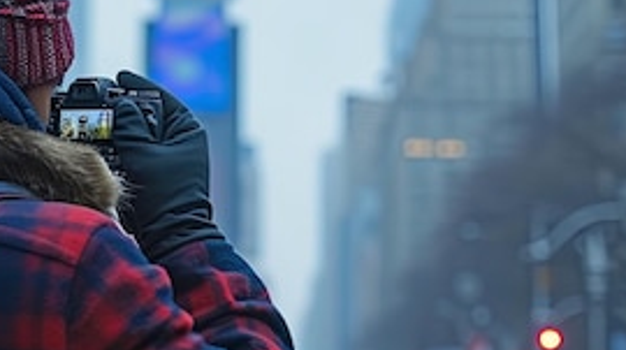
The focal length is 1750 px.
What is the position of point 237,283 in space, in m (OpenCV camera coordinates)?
(-0.09, 0.13, 2.02)

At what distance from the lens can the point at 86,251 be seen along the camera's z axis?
5.99 feet

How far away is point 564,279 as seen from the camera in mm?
73777

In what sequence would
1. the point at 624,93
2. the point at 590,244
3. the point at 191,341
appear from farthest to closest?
the point at 590,244
the point at 624,93
the point at 191,341

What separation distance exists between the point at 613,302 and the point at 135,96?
5960 cm

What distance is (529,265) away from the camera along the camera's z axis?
6820cm

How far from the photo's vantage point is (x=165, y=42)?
51680 millimetres

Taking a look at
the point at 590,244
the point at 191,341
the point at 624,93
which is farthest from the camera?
the point at 590,244

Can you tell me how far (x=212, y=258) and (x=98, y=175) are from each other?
0.17 meters

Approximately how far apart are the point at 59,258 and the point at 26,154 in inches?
8.5

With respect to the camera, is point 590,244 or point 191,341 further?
point 590,244

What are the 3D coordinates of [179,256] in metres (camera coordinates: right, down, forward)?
(-0.15, 0.09, 2.02)

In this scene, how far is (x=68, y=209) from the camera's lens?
6.15 ft

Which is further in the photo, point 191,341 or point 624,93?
point 624,93

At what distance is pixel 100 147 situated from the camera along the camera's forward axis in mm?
2061

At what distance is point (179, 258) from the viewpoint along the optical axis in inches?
79.4

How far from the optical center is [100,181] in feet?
6.45

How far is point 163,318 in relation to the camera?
1.83 meters

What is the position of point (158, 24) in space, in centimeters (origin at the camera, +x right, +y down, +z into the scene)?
(-463, -453, 5249)

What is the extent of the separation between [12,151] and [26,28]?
19cm

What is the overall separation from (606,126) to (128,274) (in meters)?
47.9

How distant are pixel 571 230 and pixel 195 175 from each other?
2087 inches

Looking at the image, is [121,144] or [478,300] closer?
[121,144]
